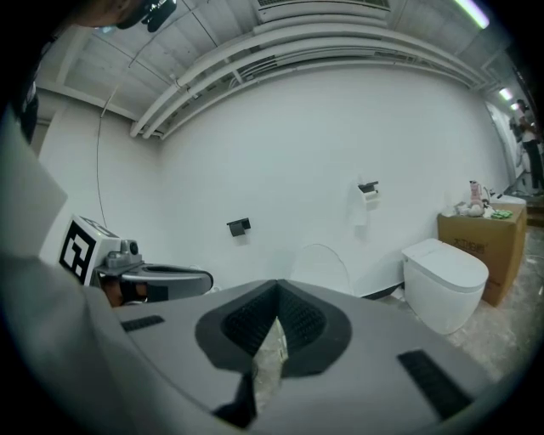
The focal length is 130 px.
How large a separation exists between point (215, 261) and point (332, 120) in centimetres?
185.6

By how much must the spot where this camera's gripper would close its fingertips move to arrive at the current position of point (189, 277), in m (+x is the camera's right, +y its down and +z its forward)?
(-0.090, 0.015, 0.013)

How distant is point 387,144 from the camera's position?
2.829 ft

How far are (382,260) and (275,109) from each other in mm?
1767

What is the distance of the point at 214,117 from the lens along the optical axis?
1.20 m

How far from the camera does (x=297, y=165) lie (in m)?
1.05

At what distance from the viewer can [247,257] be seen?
1.22 meters

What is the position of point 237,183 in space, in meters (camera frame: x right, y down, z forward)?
(-0.370, -0.321, 1.181)

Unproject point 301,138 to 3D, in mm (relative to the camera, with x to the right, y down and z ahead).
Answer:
(223, -691, 1030)

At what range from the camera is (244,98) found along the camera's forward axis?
111.2cm

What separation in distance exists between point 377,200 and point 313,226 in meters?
0.61

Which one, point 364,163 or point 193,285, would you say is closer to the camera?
point 193,285

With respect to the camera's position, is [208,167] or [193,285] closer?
[193,285]

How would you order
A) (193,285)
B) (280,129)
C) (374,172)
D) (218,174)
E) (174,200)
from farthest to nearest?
(174,200)
(218,174)
(280,129)
(374,172)
(193,285)

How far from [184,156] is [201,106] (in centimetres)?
67.7

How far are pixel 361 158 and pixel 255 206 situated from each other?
3.396 ft

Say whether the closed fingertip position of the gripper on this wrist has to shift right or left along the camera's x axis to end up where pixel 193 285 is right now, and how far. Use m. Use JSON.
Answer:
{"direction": "left", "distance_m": 0.087}

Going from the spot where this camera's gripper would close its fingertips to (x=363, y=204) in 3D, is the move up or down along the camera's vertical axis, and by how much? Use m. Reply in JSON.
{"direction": "up", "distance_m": 0.145}

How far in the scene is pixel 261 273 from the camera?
47.12 inches

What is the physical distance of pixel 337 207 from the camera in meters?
1.01

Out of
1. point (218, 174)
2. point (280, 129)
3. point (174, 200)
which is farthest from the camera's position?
point (174, 200)

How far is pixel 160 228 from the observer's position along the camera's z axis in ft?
4.39

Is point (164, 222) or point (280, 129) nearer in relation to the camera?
point (280, 129)

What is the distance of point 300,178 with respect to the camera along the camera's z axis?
1.06 m

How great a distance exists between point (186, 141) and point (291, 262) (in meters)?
1.90

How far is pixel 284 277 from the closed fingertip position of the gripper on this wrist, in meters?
1.17

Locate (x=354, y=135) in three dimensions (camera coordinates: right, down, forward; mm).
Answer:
(699, -722, 926)
